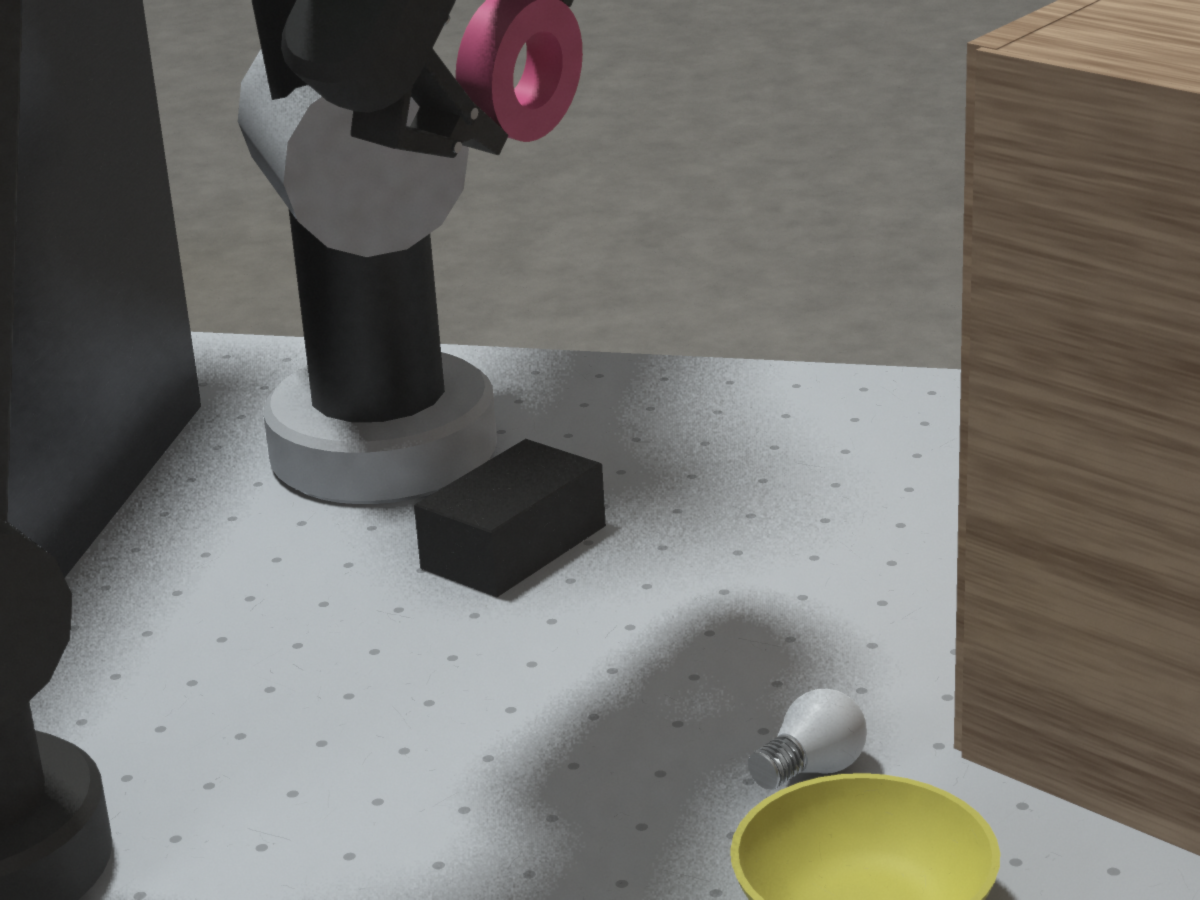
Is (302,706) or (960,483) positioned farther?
(302,706)

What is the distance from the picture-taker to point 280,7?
42.69 inches

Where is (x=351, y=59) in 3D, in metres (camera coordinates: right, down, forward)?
(-0.090, -0.141, 0.857)

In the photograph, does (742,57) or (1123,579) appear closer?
(1123,579)

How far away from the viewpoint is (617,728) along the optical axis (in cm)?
98.9

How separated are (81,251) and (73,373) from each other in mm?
58

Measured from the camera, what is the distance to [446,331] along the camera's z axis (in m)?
3.186

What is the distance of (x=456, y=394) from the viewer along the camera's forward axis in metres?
1.202

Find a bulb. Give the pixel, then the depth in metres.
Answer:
(811, 739), 0.932 metres

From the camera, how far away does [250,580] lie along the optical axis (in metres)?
1.116

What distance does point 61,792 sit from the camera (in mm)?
908

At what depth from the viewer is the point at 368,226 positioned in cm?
111.6

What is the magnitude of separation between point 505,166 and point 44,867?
2.921 meters

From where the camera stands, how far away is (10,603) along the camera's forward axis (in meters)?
0.843

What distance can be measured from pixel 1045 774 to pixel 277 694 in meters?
0.330

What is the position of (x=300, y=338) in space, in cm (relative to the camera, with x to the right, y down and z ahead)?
(-17.2, -6.4, 136.0)

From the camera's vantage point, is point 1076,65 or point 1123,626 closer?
point 1076,65

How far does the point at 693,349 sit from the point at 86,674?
2.087 metres
